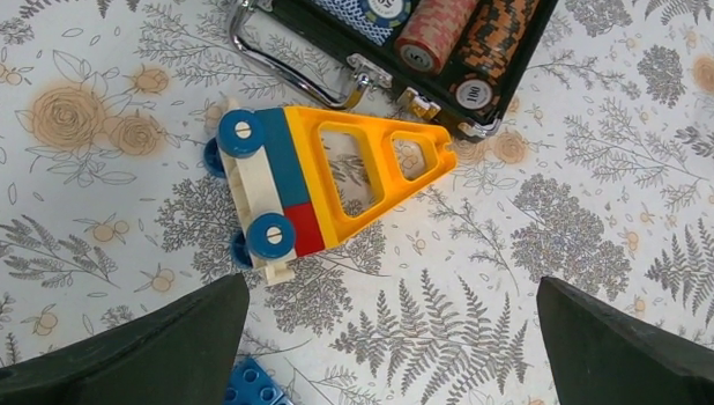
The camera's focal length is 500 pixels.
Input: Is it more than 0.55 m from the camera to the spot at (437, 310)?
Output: no
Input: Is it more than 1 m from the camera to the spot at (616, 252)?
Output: no
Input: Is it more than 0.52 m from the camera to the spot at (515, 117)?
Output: no
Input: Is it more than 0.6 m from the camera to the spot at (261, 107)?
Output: no
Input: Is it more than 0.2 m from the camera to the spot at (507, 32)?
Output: yes
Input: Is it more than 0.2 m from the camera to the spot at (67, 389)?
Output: no
